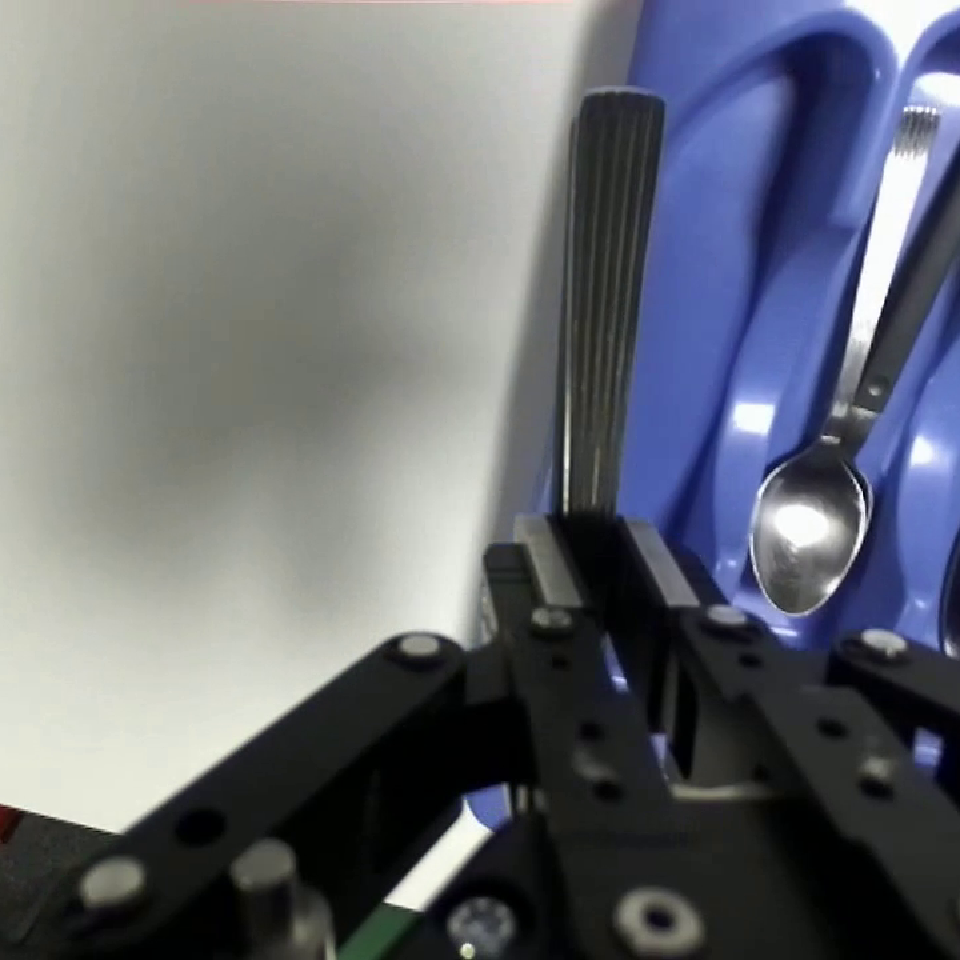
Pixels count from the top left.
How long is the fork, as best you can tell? 2.8 in.
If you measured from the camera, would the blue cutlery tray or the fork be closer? The fork.
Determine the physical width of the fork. 0.5 in.
